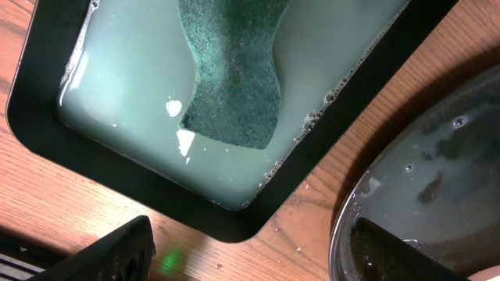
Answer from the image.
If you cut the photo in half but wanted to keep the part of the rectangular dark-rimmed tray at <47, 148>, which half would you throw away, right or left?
right
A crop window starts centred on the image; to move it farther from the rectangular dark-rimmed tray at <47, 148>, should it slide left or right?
right
